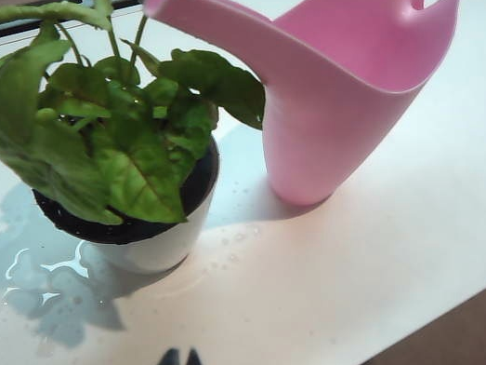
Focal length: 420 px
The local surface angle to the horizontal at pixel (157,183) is 38°.
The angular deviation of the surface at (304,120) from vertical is 18°.
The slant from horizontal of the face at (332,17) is 59°.
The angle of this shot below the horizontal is 55°.
